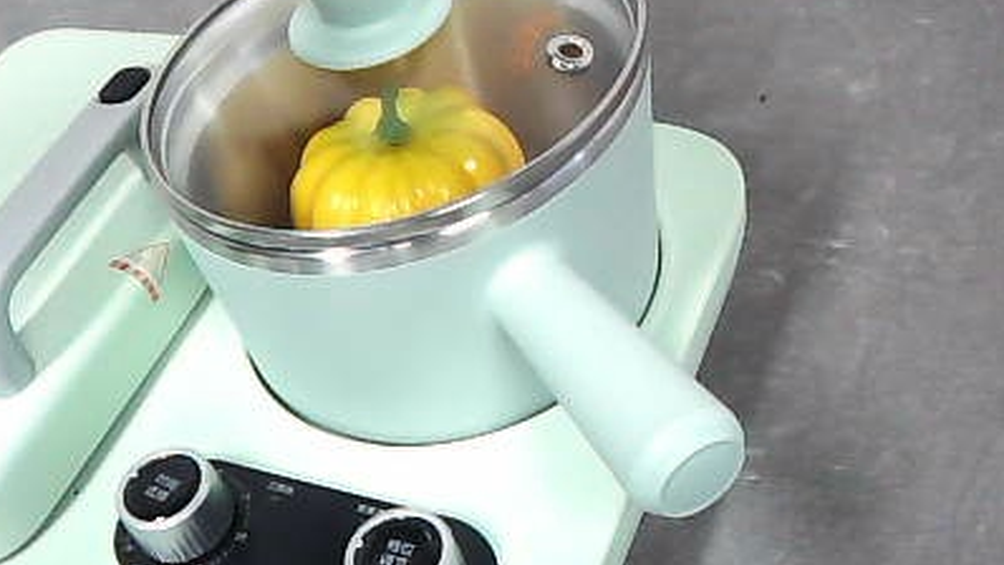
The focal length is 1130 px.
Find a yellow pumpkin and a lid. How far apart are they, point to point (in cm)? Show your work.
Yellow pumpkin: at (412, 150), depth ~ 37.7 cm
Lid: at (324, 34), depth ~ 32.1 cm
Difference across the image ~ 3.1 cm
Depth difference = 37.7 - 32.1 = 5.6 cm
Total distance = sqrt(difference across the image**2 + depth difference**2) = sqrt(3.1**2 + 5.6**2) = 6.4 cm
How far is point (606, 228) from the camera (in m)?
0.331
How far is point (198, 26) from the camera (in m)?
0.379
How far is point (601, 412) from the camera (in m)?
0.282
